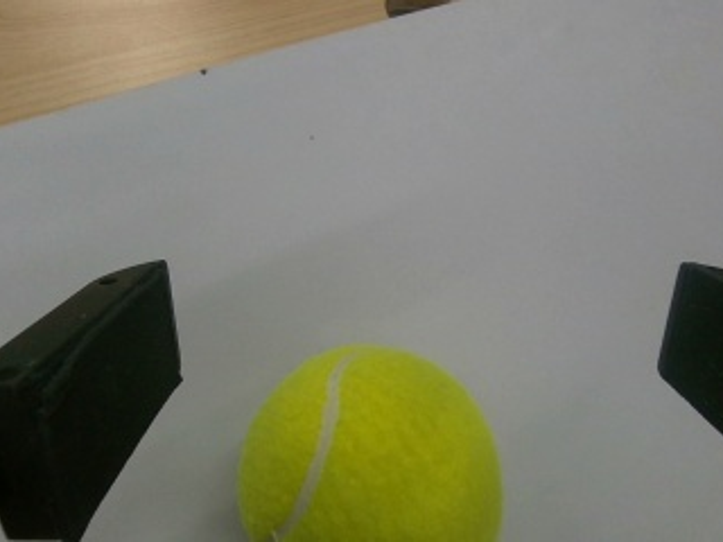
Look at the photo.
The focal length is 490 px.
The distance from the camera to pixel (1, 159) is 18cm.
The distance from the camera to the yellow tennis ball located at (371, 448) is 10cm.
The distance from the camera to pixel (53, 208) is 18cm.
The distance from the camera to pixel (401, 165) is 22cm.
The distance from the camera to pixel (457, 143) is 23cm.
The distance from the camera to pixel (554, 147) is 24cm.
